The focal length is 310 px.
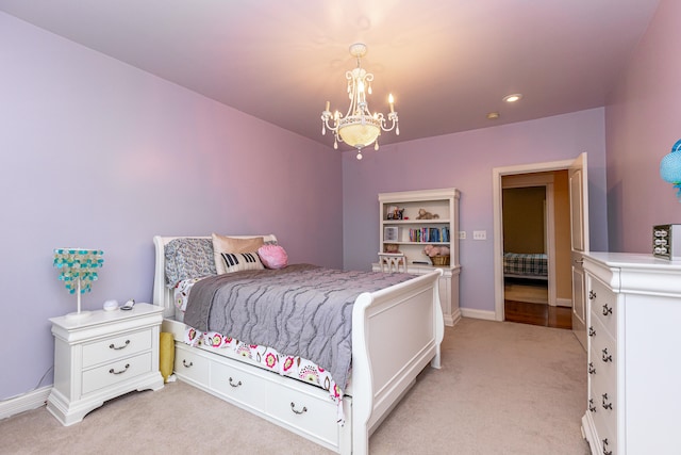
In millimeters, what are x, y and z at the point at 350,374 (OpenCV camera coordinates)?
(52, 756, 1616)

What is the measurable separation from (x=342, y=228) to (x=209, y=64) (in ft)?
10.8

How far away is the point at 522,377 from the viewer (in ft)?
8.27

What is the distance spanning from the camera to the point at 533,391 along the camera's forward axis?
2297mm

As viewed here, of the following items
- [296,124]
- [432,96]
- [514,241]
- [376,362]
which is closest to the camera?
[376,362]

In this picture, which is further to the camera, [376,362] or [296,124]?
[296,124]

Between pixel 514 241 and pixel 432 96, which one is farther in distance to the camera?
pixel 514 241

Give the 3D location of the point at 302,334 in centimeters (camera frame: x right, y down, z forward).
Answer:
(-21, 60, 176)

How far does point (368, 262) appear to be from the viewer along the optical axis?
5191mm

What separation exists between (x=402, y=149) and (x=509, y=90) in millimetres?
1908

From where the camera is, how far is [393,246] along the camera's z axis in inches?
190

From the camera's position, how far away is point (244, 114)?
12.1 ft

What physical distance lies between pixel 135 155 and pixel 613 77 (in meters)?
4.35

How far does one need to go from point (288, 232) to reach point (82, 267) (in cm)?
240

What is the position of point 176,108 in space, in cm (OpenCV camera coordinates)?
(-159, -115, 303)

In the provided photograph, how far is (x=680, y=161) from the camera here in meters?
1.42

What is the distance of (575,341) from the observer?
3.35m

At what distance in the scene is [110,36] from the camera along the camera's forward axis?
231cm

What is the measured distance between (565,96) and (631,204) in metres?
1.34

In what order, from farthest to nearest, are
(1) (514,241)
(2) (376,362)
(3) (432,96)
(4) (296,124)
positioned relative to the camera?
(1) (514,241)
(4) (296,124)
(3) (432,96)
(2) (376,362)

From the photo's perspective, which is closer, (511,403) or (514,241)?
(511,403)

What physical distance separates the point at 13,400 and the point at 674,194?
4317 mm

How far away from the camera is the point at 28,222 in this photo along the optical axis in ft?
7.01
